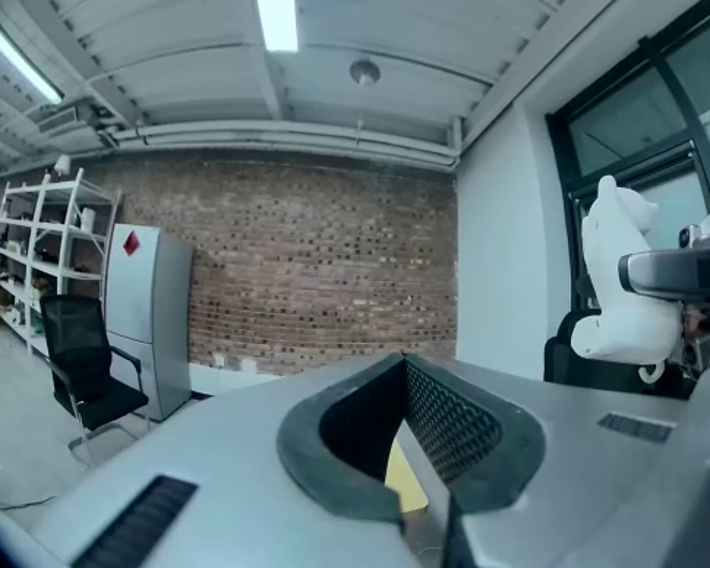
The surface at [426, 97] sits 1.38 m from the camera.
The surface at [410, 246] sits 2.02 m from the camera.
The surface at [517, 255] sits 1.21 m from the camera.
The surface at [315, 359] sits 1.99 m from the camera.
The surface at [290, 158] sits 1.94 m from the camera.
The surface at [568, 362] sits 0.66 m from the camera.
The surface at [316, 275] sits 1.98 m from the camera.
